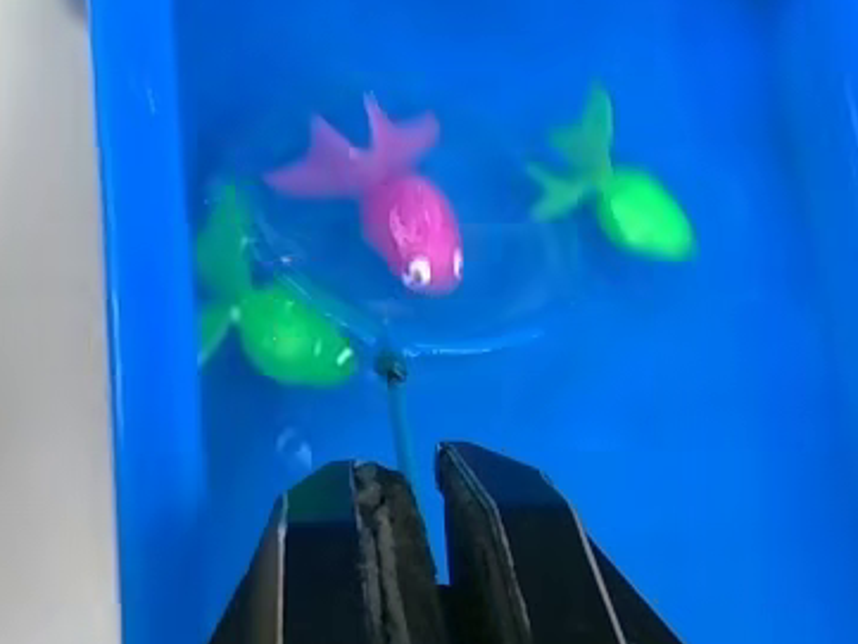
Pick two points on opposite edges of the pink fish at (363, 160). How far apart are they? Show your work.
Actual size ≈ 3.3 cm
Endpoints: (310, 122), (456, 228)
Apparent size = sqrt((456 - 310)^2 + (228 - 122)^2) = 180 px
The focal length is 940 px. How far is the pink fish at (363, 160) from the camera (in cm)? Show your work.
Distance from the camera = focal length * actual size / apparent size = 940 * 3.3 / 180 = 17.2 cm
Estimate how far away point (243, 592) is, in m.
0.07
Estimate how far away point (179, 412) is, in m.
0.11
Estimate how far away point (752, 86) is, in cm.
21.7
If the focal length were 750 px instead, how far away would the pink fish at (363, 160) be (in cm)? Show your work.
Distance from the camera = focal length * actual size / apparent size = 750 * 3.3 / 180 = 13.8 cm
